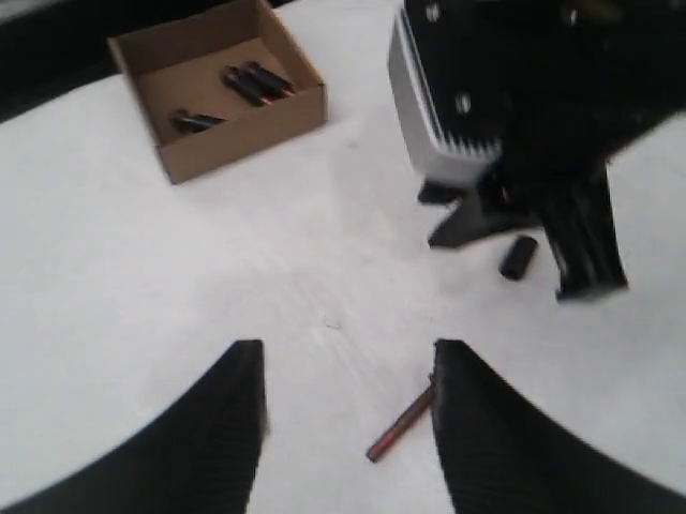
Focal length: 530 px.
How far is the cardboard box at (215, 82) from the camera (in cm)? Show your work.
True size ≈ 16.3 cm
Edge pixels: (142, 112), (301, 49)
Size in pixels = sqrt((301 - 142)^2 + (112 - 49)^2) = 171 px
Depth = focal length * true size / size in pixels = 530 * 16.3 / 171 = 50.5 cm
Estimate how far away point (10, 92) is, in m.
0.55
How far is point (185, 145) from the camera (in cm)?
43.4
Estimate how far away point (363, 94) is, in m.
0.52
